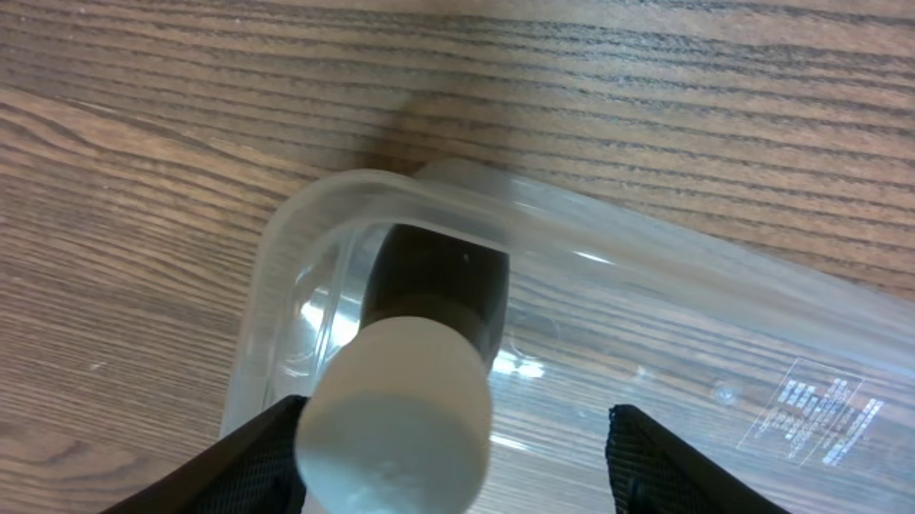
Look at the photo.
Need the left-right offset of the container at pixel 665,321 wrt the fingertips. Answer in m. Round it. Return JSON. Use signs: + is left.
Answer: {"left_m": -0.08}
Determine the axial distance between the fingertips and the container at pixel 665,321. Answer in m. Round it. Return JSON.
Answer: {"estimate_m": 0.08}
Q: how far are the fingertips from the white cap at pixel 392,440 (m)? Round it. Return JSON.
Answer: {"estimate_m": 0.03}
